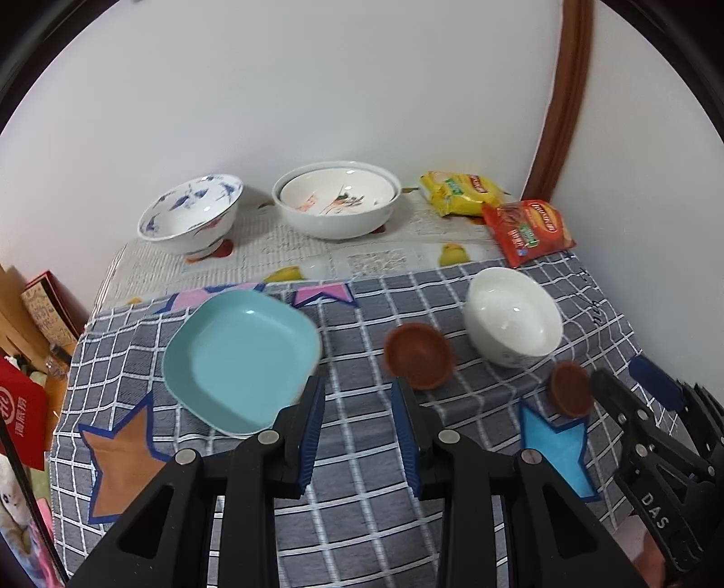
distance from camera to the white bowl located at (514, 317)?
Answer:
12 in.
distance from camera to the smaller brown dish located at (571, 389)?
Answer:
9 in.
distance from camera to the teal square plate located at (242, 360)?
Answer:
10 in.
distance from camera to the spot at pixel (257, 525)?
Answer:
2 in.
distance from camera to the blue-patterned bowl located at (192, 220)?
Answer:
16 in.
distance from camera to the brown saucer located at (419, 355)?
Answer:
11 in.
